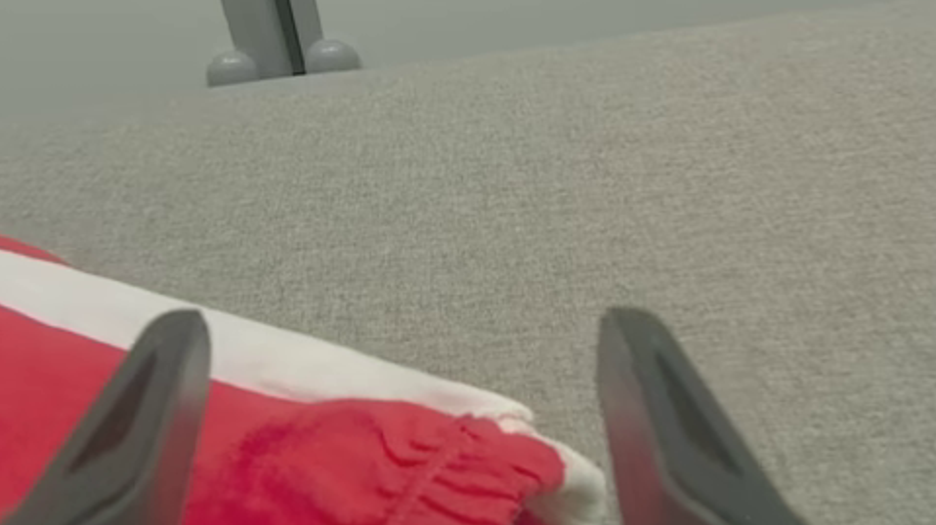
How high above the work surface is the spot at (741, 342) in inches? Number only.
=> 0.0
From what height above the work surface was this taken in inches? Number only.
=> 5.8
